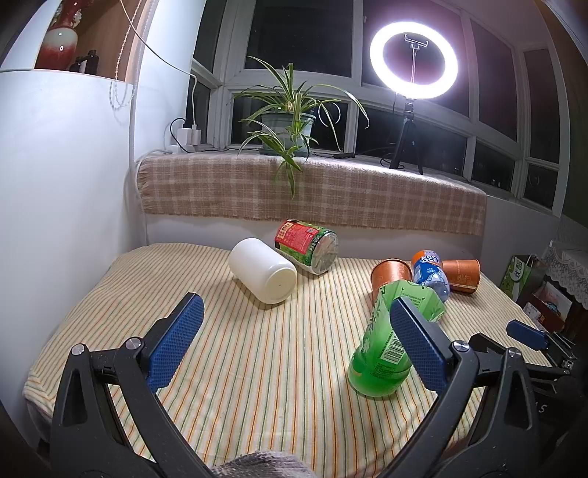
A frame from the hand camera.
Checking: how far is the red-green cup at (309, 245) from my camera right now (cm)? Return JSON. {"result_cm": 37.7}
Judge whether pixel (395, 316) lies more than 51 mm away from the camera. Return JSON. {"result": true}
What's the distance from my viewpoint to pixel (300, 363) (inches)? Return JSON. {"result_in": 8.9}
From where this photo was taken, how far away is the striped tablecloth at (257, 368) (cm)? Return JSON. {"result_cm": 21.5}
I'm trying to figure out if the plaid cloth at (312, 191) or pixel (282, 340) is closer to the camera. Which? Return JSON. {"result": "pixel (282, 340)"}
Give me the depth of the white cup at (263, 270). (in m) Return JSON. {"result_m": 0.297}
